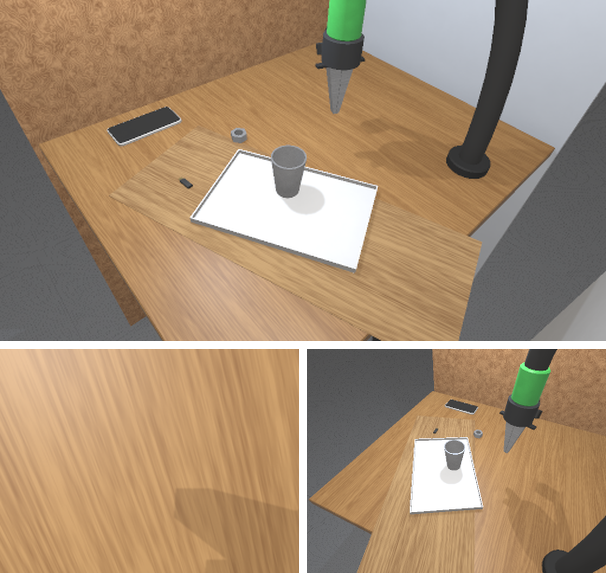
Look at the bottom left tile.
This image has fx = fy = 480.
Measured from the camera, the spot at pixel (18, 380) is 19.1 centimeters away.
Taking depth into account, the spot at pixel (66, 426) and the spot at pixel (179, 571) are 9.2 centimeters apart.
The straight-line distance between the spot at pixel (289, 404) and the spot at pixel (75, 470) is 9.5 centimeters.
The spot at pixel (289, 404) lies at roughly 21.0 centimeters from the camera.
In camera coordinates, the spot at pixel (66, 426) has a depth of 20.1 centimeters.
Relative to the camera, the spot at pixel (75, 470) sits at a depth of 20.9 centimeters.
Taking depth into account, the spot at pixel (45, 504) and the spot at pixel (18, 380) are 5.7 centimeters apart.
